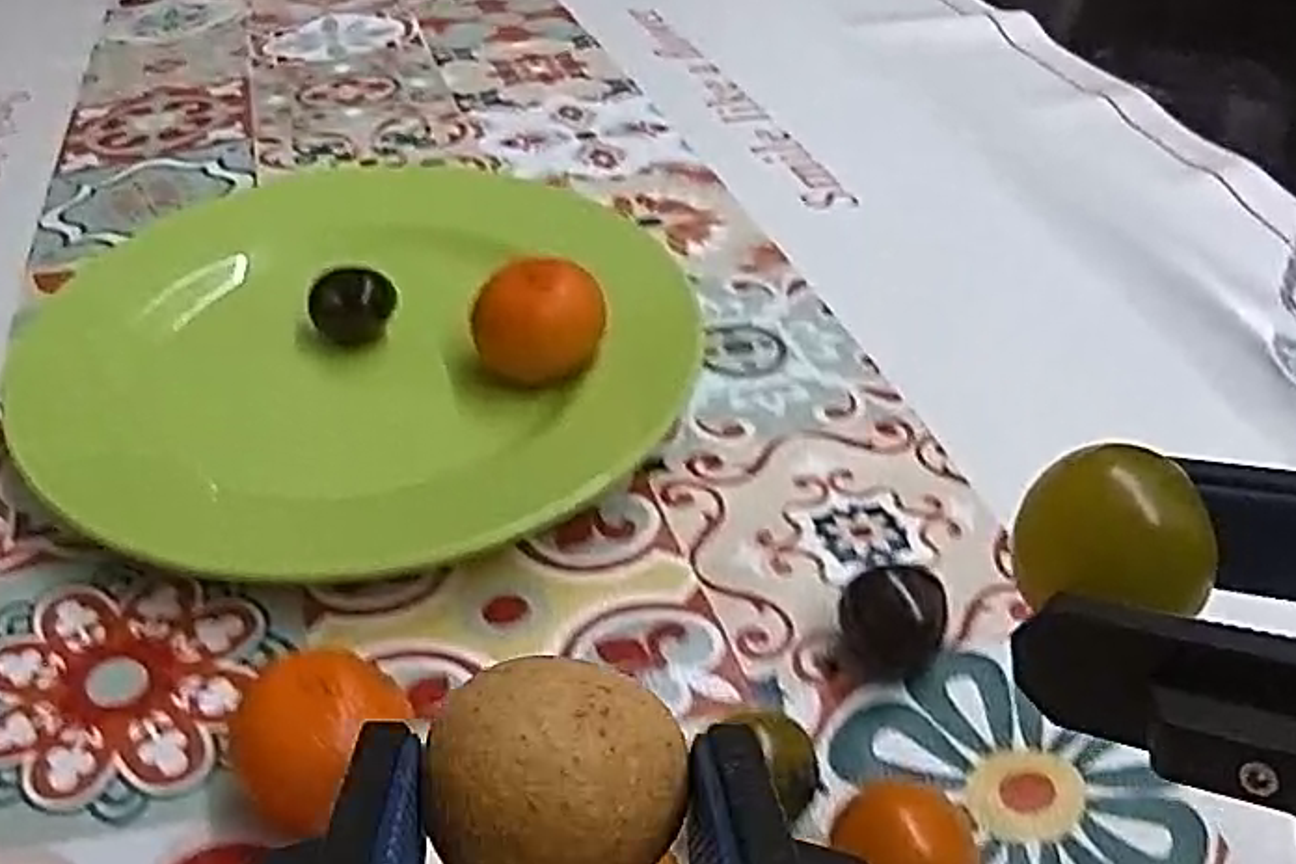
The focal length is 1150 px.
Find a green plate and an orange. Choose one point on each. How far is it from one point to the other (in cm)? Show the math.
Green plate: at (198, 447), depth ≈ 32.9 cm
Orange: at (540, 321), depth ≈ 33.2 cm
Offset in the image plane ≈ 10.8 cm
Depth offset = 33.2 - 32.9 = 0.3 cm
Total distance = sqrt(offset in the image plane^2 + depth offset^2) = sqrt(10.8^2 + 0.3^2) = 10.8 cm
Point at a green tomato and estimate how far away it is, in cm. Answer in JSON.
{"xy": [1112, 527], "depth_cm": 13.7}
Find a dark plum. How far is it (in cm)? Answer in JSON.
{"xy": [894, 615], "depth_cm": 25.8}
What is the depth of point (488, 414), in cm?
34.1
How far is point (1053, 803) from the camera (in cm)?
23.7
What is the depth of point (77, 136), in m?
0.53
